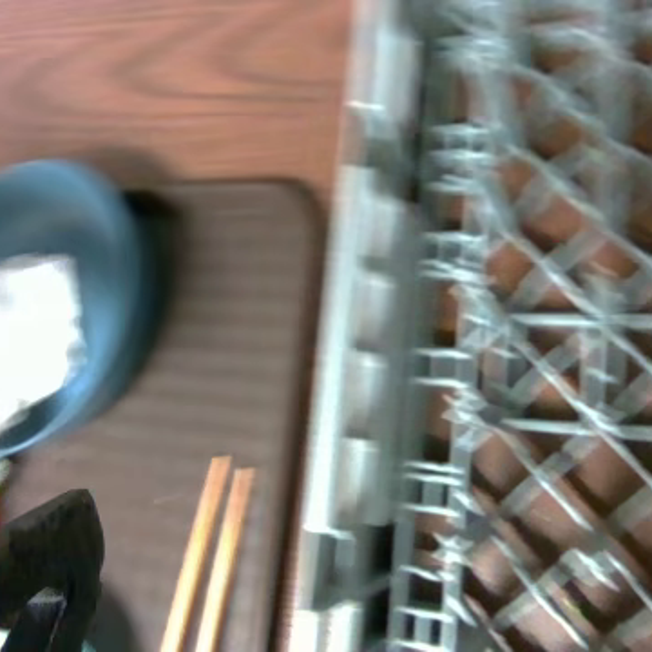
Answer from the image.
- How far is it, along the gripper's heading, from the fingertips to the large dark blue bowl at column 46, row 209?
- 0.352 metres.
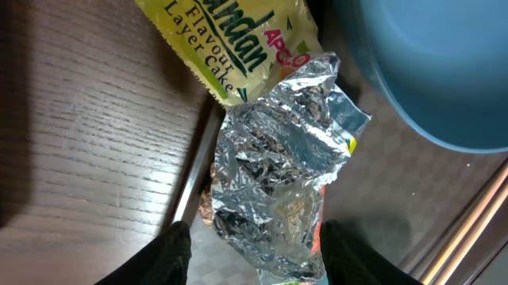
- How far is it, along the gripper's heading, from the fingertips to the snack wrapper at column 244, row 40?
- 0.037 metres.
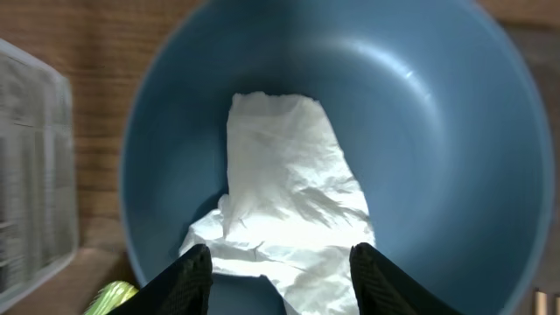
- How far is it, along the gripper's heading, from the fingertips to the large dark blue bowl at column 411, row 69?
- 0.098 metres.
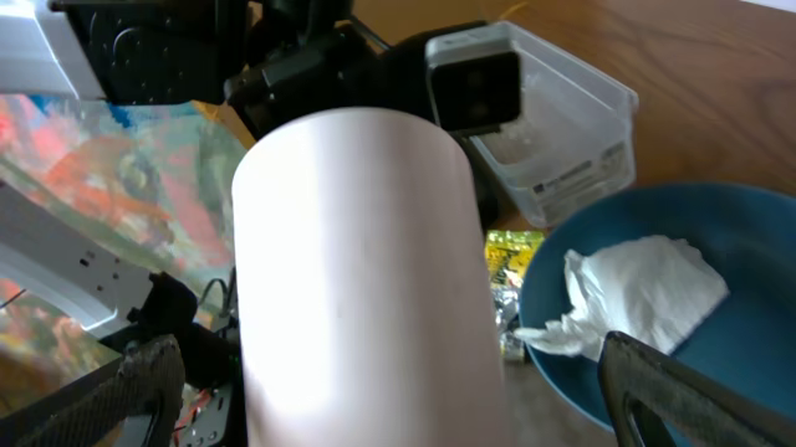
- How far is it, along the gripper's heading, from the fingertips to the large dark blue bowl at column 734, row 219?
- 0.197 metres.
